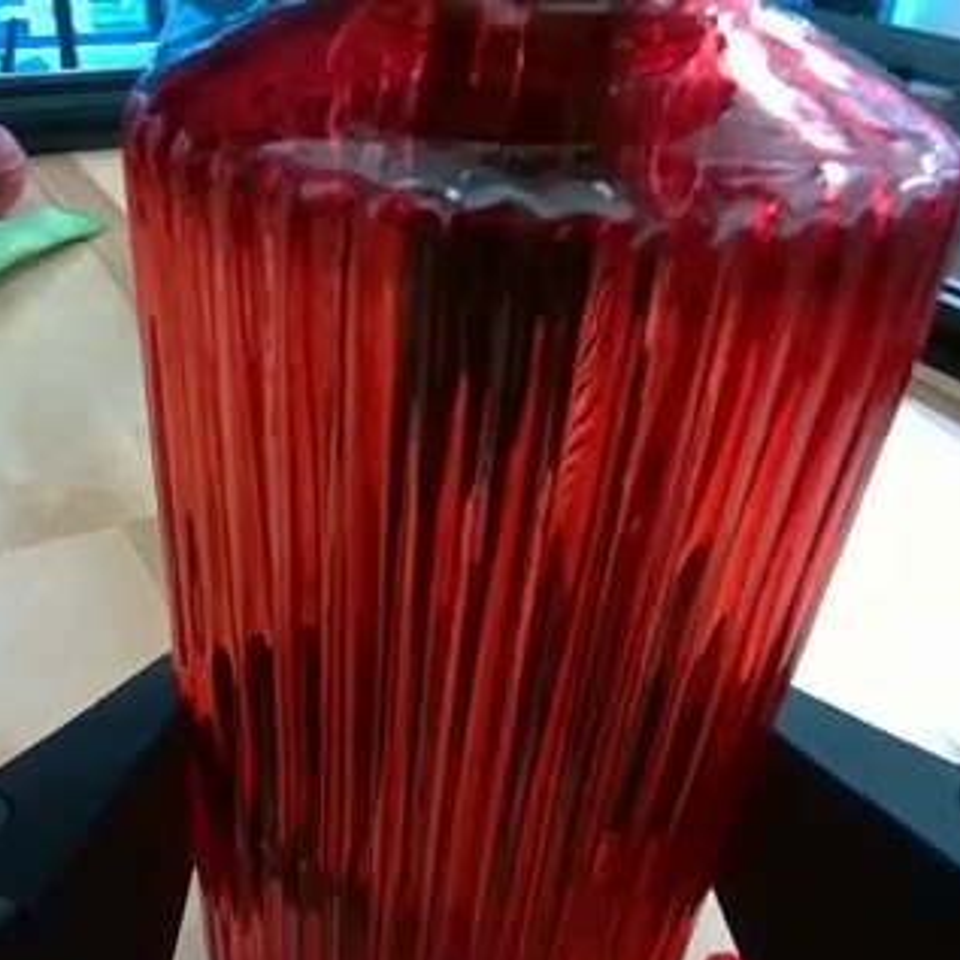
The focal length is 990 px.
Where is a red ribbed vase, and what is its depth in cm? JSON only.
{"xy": [537, 455], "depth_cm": 5.7}
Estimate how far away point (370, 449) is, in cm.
5.9
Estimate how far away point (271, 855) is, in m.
0.083
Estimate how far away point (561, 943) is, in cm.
8.3
